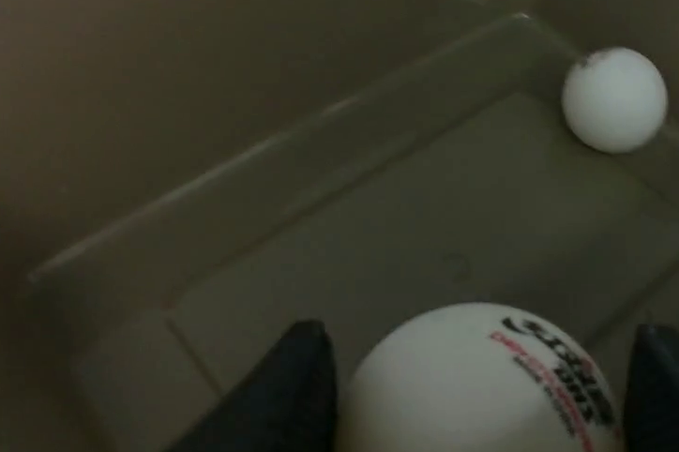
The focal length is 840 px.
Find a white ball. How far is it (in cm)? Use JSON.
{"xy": [616, 94], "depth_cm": 31.0}
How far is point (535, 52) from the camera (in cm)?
37.1
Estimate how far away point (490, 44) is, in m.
0.363
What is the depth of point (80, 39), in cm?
23.5
